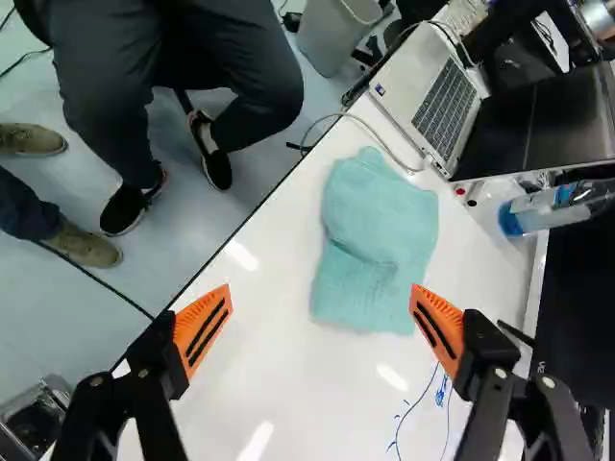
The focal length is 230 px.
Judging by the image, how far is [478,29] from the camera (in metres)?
0.517

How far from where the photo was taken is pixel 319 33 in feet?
3.919

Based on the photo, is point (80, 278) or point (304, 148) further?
point (304, 148)

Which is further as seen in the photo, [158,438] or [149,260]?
[149,260]

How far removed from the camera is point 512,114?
0.449 metres

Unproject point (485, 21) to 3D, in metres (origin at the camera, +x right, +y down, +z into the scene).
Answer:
(0.381, -0.493, 0.501)

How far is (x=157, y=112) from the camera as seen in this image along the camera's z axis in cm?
94.4

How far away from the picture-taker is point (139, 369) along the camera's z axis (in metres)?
0.102

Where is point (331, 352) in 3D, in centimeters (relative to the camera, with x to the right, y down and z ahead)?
(1.6, 13.1, 26.4)

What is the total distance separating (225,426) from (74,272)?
2.971 feet

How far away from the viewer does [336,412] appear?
253 mm

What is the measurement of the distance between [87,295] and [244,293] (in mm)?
870

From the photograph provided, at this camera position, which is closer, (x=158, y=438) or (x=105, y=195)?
(x=158, y=438)

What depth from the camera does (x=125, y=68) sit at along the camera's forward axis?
0.404 metres

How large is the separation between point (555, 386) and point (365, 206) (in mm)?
234

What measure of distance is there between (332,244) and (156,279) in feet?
2.777

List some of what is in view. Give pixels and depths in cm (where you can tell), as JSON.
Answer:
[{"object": "green towel", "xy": [374, 240], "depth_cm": 28.3}, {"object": "pale cable", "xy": [358, 119]}, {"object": "open laptop", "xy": [448, 111], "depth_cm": 46.0}]

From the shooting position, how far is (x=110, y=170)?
0.840 meters
